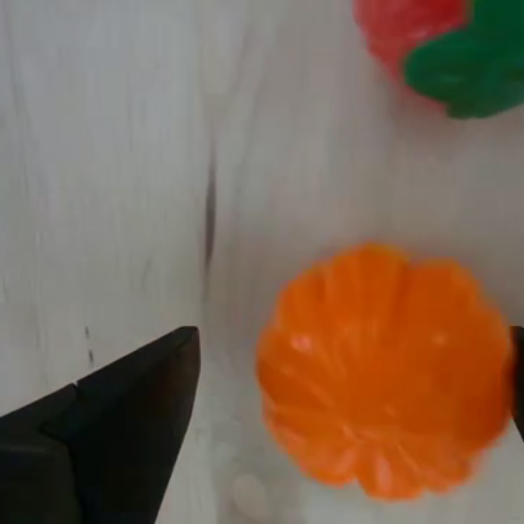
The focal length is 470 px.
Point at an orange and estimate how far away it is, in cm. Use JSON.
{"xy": [384, 367], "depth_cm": 8.5}
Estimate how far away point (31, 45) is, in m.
0.116
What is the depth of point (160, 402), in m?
0.084
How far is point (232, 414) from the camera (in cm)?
12.6
